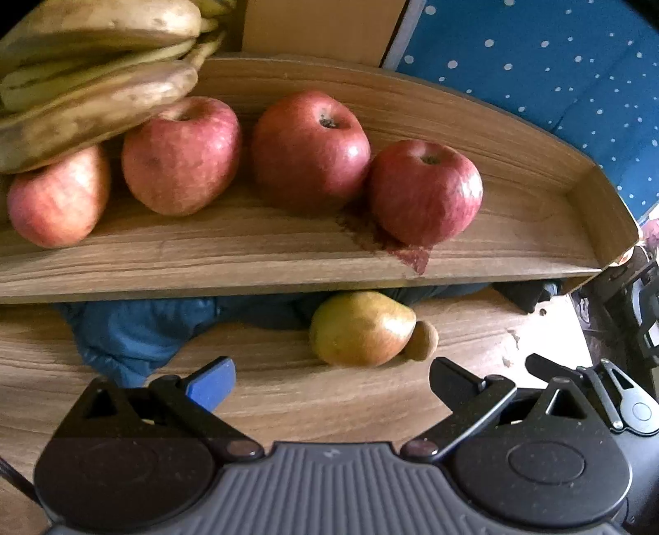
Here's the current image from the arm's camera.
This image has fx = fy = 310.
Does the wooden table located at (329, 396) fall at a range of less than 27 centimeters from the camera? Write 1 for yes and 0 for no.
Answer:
1
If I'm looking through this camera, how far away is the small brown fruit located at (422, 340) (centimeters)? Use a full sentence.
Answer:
The small brown fruit located at (422, 340) appears at a camera distance of 20.4 centimeters.
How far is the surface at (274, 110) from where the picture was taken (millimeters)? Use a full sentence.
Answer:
The distance between the lens and the surface at (274, 110) is 131 millimeters.
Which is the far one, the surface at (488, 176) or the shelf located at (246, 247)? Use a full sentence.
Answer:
Of the surface at (488, 176) and the shelf located at (246, 247), the more distant from the viewpoint is the surface at (488, 176).
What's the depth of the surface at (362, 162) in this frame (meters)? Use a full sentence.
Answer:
The range from the camera to the surface at (362, 162) is 0.144 meters.
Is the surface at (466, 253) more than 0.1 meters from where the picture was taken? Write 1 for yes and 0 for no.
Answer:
1
